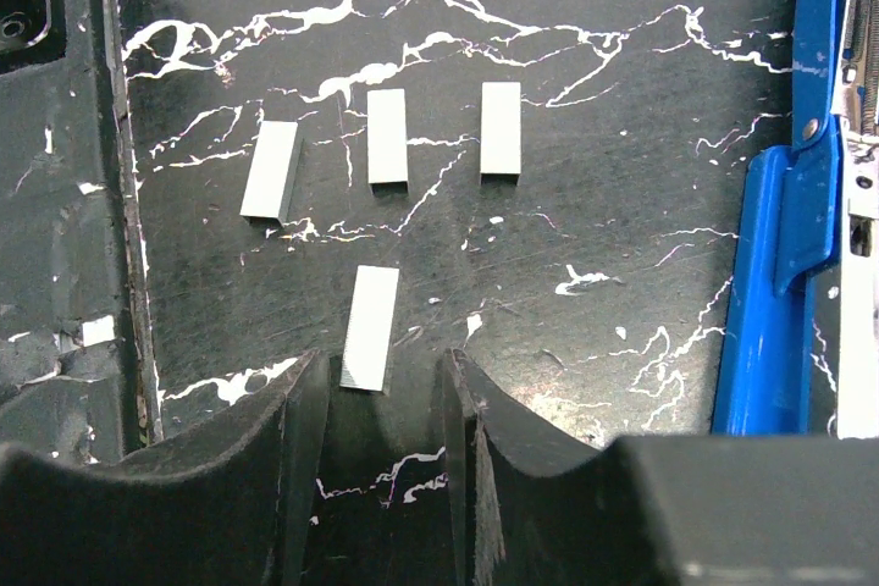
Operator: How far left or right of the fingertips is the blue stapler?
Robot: 4.4 inches to the right
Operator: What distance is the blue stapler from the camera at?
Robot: 5.1 inches
